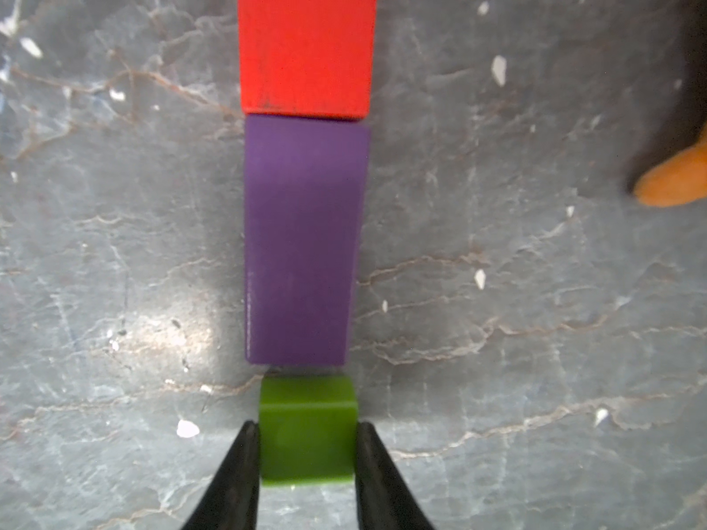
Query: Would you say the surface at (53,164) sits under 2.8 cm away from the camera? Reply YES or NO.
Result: NO
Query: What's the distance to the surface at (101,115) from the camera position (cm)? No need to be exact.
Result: 7 cm
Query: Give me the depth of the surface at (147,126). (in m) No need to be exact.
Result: 0.07 m
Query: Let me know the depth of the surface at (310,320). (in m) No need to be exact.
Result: 0.08 m
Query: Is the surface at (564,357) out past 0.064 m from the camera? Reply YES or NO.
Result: YES
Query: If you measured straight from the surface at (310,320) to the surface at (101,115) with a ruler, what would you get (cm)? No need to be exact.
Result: 7 cm
